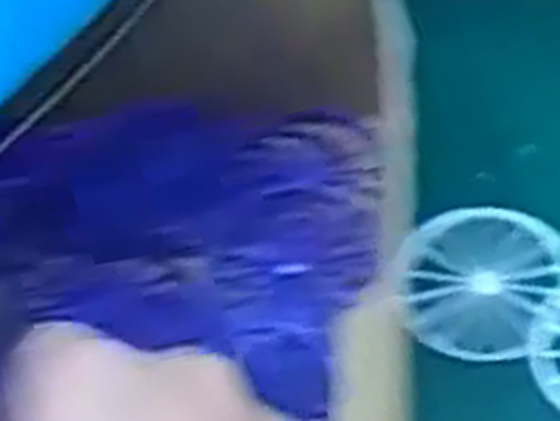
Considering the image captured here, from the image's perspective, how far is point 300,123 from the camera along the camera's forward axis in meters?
0.43

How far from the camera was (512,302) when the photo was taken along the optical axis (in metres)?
0.40

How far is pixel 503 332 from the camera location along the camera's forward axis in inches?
15.59

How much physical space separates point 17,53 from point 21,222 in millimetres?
89

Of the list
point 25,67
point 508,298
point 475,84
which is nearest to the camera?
point 25,67

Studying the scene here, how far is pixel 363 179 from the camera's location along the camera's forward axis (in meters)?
0.42

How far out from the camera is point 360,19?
0.40 meters

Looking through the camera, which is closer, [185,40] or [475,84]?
[185,40]

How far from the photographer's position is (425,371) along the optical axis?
395 mm

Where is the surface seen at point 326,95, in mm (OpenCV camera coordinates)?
(14, -35, 419)

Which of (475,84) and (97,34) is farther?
(475,84)

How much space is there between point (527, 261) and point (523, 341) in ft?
0.09

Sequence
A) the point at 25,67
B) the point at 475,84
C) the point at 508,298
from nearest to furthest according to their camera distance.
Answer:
the point at 25,67
the point at 508,298
the point at 475,84

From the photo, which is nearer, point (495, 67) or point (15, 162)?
point (15, 162)

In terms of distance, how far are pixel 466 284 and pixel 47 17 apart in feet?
0.47

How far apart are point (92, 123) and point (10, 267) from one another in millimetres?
49

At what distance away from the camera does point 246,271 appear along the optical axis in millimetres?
419

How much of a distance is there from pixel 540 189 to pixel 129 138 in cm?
12.7

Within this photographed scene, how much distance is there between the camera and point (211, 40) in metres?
0.40

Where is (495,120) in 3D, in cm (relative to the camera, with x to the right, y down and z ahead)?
(6.9, -2.9, 43.8)

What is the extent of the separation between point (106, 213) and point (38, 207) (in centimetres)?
2.0

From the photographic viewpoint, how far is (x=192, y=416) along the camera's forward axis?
295 millimetres

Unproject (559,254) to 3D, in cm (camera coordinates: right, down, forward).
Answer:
(8.3, 1.3, 40.9)
